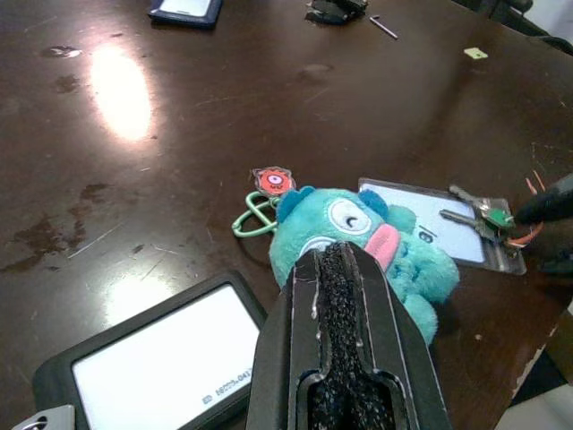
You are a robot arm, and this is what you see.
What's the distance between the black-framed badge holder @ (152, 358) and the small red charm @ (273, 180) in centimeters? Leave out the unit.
13.2
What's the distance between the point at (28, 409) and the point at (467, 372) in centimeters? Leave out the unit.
20.0
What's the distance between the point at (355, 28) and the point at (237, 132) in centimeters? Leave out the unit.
25.6
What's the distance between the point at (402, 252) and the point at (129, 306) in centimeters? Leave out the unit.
13.7
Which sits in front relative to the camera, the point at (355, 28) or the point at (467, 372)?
point at (467, 372)
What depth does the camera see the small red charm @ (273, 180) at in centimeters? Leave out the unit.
24.7
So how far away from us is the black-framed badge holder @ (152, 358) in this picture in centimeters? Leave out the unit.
16.1
